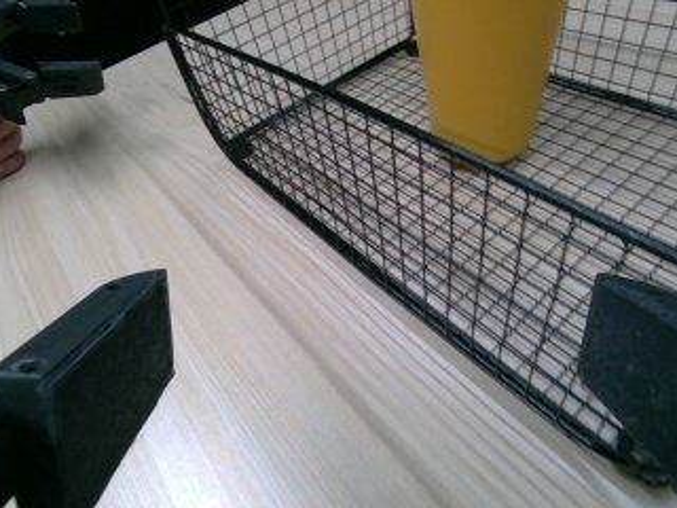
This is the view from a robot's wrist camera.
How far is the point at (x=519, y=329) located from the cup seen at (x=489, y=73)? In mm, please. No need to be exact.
~122 millimetres
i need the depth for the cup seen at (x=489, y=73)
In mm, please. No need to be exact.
Around 223 millimetres.
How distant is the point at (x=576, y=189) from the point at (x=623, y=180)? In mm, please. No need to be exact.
Around 25 millimetres, point to point.
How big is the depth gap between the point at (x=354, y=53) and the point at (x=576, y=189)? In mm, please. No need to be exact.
Depth difference is 164 millimetres.
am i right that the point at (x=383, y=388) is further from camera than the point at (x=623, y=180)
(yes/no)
No.
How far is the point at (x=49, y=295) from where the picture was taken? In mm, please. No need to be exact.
I'd estimate 280 millimetres.
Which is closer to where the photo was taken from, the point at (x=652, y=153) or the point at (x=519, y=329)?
Should be the point at (x=519, y=329).
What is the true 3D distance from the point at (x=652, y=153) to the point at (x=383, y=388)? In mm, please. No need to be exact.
The distance is about 202 millimetres.
